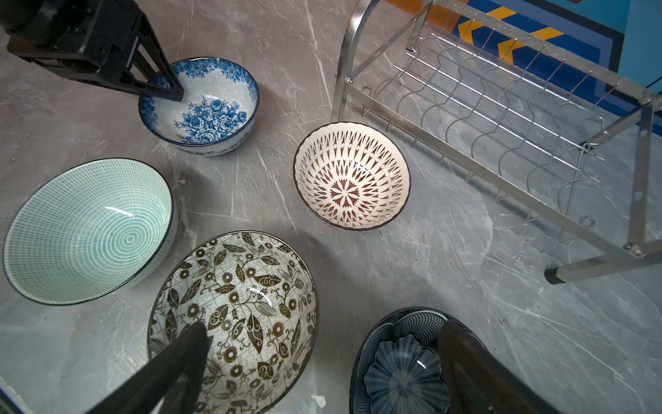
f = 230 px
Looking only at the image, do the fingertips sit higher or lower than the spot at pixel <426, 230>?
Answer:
lower
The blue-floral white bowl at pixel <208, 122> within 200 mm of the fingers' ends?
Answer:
no
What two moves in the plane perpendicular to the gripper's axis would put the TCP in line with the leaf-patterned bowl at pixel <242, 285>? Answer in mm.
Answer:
left: 79 mm, down: 76 mm
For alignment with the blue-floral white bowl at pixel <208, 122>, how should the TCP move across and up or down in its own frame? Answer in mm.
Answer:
left: 151 mm, up: 40 mm
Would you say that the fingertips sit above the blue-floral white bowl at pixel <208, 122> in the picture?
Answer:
no
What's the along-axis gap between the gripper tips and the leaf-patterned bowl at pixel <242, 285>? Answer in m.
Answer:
about 0.101 m
